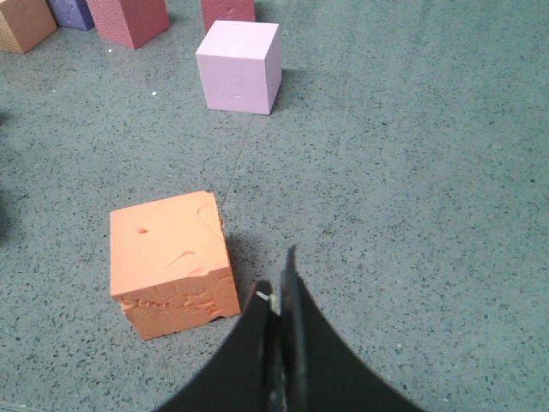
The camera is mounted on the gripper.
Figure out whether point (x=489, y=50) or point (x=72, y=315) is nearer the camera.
Point (x=72, y=315).
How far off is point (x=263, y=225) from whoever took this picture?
Approx. 32.0 cm.
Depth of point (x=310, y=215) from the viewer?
Approx. 32.4 cm.
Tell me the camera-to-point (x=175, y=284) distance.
Approx. 22.8 cm.
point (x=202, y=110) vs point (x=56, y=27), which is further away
Point (x=56, y=27).
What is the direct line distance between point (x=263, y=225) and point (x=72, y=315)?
Approx. 14.3 cm.
